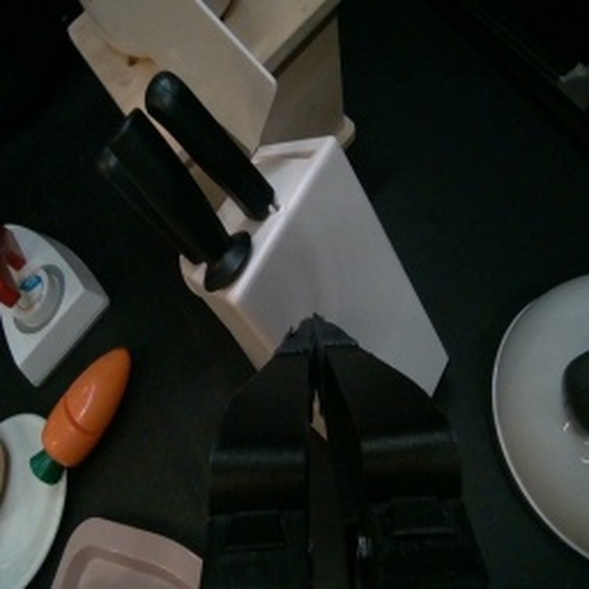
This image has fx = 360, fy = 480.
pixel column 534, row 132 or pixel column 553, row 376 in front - Pixel column 553, row 376.
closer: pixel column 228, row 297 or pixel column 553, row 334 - Pixel column 228, row 297.
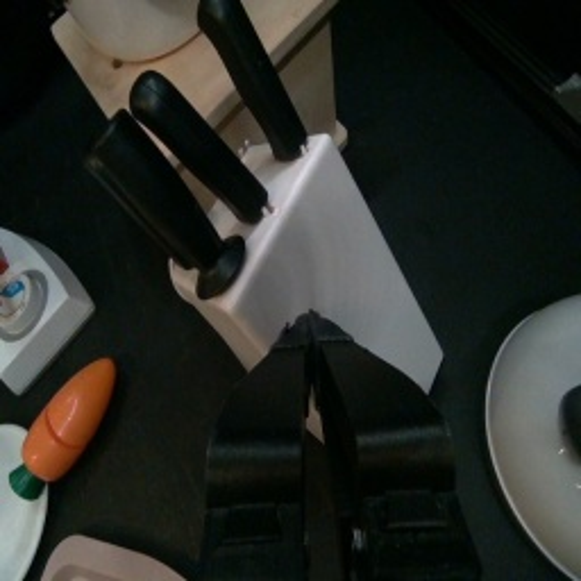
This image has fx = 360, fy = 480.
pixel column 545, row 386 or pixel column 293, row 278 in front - Pixel column 293, row 278.
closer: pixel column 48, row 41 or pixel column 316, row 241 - Pixel column 316, row 241.
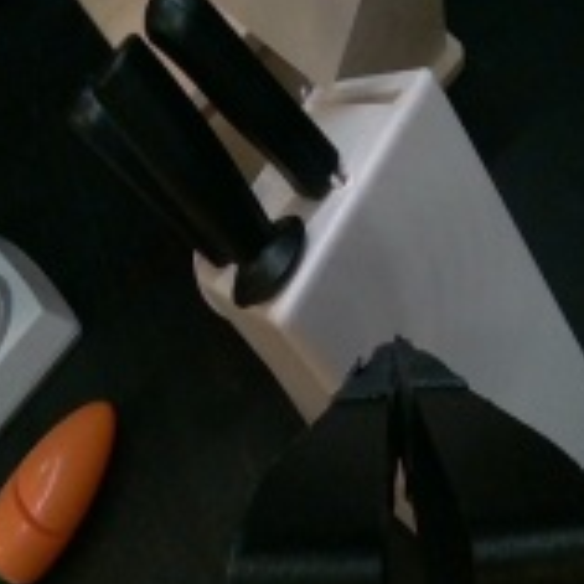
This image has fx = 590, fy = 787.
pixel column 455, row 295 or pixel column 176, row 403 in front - Pixel column 455, row 295.
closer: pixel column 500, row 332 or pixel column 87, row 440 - Pixel column 500, row 332.
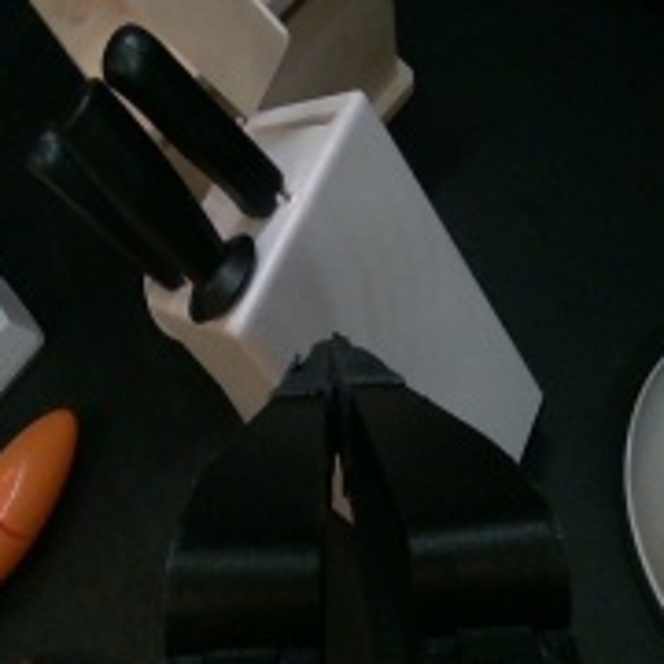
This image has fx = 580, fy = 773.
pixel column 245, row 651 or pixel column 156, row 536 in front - Pixel column 245, row 651.
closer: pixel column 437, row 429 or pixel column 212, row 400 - Pixel column 437, row 429.
